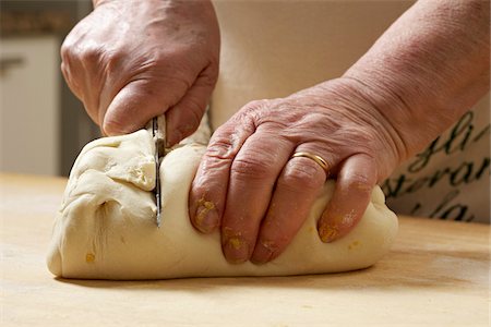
Query: Please tell me how long the dough at x=176, y=246 is.
Result: ~19 cm
Query: The knife at x=157, y=156 — depth?
Result: ~75 cm
Query: The gold ring at x=315, y=159: how long?
Result: ~2 cm
Query: What's the range from the camera to the dough at x=176, y=246?
Result: ~69 cm
